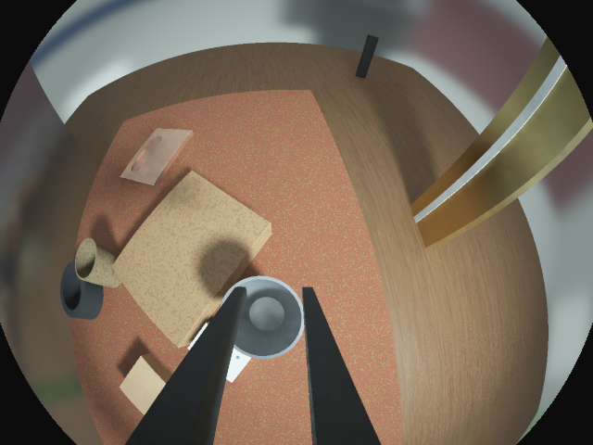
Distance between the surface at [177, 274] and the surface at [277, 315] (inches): 5.6 in
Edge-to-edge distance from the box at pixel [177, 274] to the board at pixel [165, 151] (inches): 3.1 in
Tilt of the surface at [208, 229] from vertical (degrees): 90 deg
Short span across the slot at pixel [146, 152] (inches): 1.4 in
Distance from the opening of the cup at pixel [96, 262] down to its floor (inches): 2.7 in
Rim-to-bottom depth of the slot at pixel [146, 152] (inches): 0.2 in
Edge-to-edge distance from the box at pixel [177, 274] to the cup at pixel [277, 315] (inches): 1.2 in
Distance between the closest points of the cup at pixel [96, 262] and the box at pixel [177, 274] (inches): 0.2 in
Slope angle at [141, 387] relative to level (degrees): 0 deg
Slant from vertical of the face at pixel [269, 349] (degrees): 7 deg
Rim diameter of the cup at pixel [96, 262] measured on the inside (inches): 2.4 in
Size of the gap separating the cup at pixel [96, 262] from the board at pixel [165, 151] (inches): 5.6 in
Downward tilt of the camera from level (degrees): 65 deg
